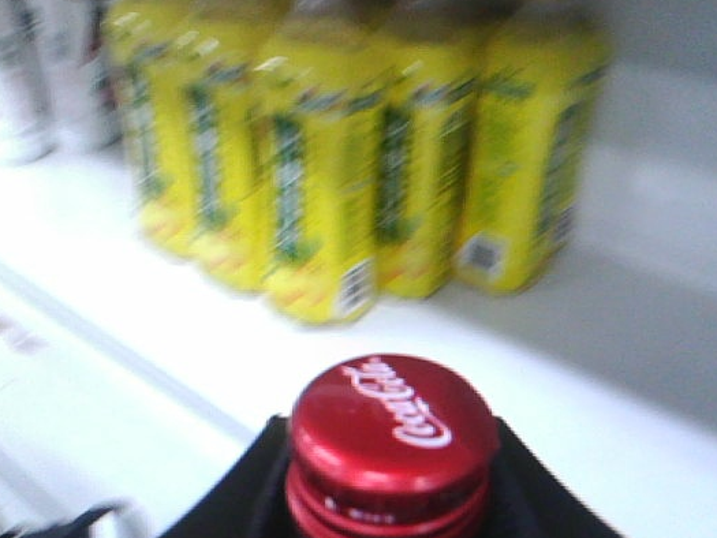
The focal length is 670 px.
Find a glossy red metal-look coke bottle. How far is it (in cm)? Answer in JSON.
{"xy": [392, 434], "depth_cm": 8.5}
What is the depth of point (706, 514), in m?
0.33
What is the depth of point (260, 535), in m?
0.08
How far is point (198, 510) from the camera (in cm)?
8.3
